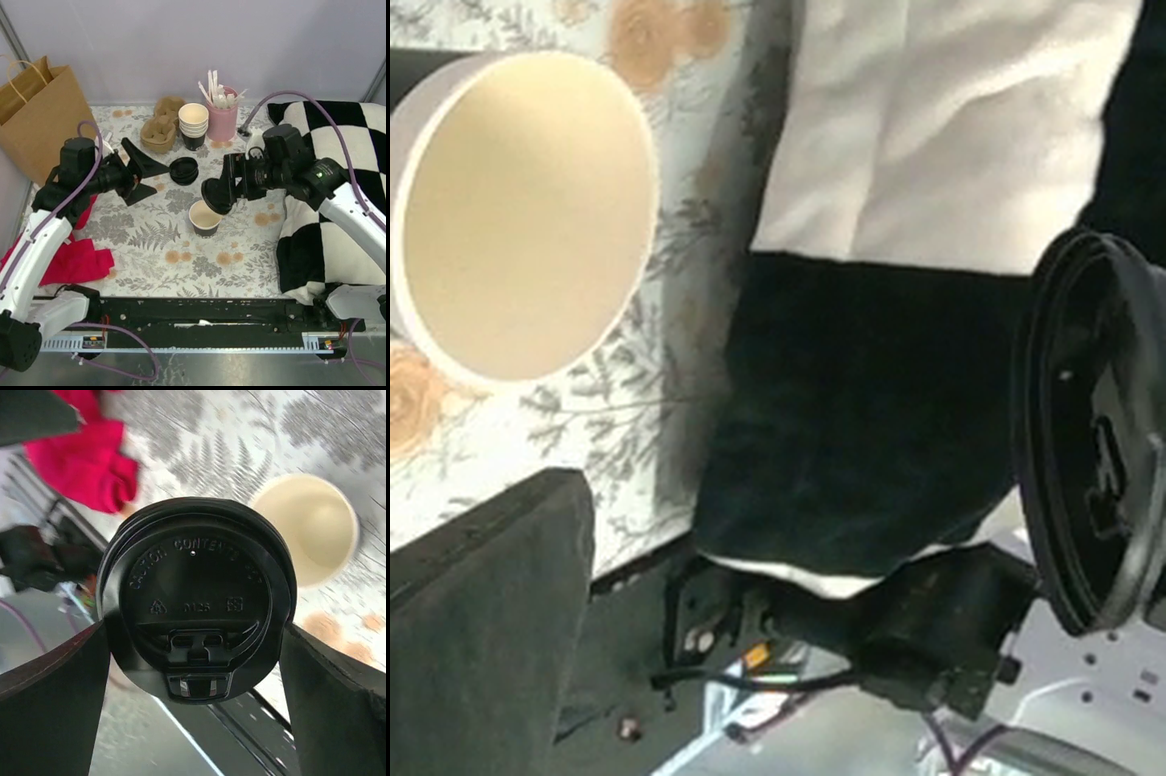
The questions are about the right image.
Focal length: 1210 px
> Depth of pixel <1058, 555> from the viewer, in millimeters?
256 mm.
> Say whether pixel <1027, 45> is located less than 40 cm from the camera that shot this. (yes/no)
No.
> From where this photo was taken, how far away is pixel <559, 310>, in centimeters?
33.5 cm.
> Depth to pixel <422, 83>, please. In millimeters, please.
286 mm.
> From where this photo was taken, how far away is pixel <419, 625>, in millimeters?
104 mm.
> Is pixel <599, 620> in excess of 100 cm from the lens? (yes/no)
No.
